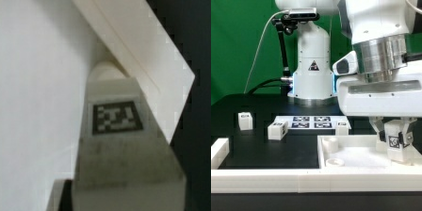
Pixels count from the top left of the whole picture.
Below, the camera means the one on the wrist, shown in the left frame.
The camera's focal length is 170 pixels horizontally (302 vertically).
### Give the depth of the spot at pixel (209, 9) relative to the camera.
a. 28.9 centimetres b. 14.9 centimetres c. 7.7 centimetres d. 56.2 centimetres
b

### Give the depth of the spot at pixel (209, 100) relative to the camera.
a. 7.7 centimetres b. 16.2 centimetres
b

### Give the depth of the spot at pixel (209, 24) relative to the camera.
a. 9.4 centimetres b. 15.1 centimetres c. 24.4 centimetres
b

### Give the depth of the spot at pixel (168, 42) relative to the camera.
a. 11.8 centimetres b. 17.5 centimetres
a

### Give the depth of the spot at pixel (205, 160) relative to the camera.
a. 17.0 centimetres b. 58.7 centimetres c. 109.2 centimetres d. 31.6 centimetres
a

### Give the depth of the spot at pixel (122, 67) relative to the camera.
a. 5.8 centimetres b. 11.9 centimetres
b

